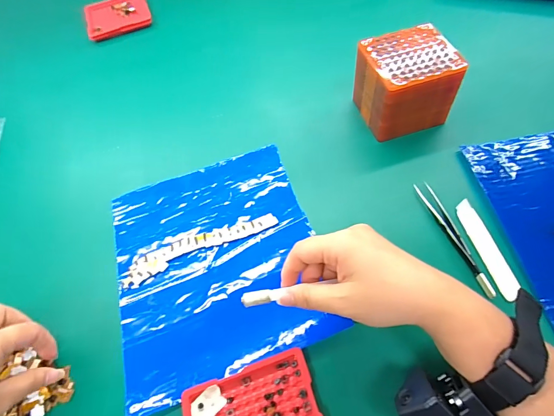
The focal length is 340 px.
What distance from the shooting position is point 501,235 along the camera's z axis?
308 mm

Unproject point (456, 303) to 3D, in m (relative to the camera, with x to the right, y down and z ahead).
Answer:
(0.113, 0.060, 0.204)

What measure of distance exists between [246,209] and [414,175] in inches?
7.23

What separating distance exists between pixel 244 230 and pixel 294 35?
0.337 meters

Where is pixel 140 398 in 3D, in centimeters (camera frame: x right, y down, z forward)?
(-10.9, 15.4, 29.0)

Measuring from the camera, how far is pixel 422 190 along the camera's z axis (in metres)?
0.344

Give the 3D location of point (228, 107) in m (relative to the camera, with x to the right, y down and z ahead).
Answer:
(-0.065, -0.137, 0.474)

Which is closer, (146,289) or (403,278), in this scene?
(403,278)

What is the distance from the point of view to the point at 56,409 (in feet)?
0.978

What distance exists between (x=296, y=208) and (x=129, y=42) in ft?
1.421

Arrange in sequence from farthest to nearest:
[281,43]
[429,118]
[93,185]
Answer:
1. [281,43]
2. [93,185]
3. [429,118]

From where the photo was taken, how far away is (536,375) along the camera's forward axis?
193 mm

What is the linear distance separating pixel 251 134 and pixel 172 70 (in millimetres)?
193

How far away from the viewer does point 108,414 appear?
0.938ft

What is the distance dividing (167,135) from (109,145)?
0.242ft

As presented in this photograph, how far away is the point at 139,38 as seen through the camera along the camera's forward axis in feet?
1.904

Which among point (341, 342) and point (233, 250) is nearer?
point (341, 342)

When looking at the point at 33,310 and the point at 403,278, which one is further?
the point at 33,310

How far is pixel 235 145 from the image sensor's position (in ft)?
1.401

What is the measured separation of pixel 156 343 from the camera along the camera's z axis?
31.4 centimetres

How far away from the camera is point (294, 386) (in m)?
0.275

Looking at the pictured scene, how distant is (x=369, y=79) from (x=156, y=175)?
26.7 cm

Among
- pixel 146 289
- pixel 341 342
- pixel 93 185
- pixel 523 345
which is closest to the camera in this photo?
pixel 523 345
